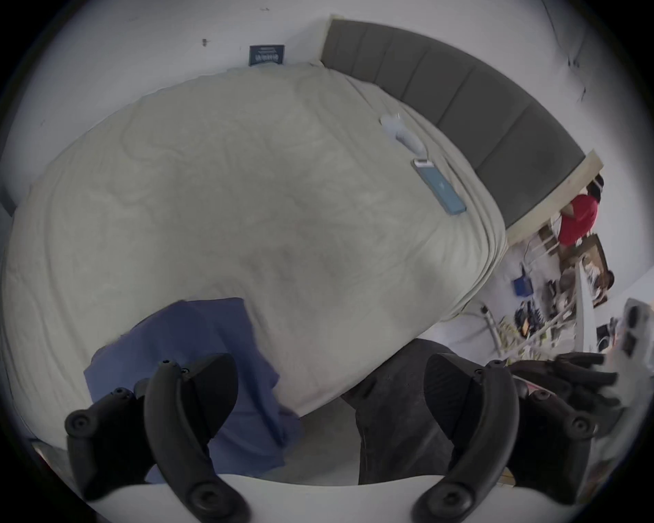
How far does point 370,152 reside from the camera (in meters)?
0.378

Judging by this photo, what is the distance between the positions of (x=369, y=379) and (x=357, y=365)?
2.30 inches

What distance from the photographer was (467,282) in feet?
0.998

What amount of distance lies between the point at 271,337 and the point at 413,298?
0.198 meters

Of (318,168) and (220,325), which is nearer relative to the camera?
(220,325)

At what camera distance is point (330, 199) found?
11.48 inches

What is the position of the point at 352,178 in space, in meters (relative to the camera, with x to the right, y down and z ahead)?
(0.046, -0.148, 0.326)

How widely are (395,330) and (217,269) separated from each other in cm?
23.7

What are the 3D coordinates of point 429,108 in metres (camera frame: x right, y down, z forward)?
(0.294, -0.442, 0.398)

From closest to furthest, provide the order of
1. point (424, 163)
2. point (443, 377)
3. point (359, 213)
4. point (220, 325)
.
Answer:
point (443, 377) < point (220, 325) < point (359, 213) < point (424, 163)

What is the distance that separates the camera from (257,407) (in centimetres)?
14.7

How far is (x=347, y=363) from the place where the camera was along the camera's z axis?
0.211 meters

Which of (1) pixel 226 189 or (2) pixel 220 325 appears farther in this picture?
(1) pixel 226 189

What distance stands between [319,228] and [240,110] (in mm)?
400

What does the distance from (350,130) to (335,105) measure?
0.164 meters

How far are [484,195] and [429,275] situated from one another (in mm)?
347

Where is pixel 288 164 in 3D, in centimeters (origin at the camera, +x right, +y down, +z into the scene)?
(-6.6, -16.5, 30.2)

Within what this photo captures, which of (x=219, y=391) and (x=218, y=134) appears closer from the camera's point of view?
(x=219, y=391)

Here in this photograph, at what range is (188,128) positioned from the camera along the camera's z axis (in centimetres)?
29.6

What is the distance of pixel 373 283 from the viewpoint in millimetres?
253

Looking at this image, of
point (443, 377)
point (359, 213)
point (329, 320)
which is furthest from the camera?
point (359, 213)

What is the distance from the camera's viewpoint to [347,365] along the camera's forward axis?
0.211 m

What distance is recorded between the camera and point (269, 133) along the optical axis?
1.086ft
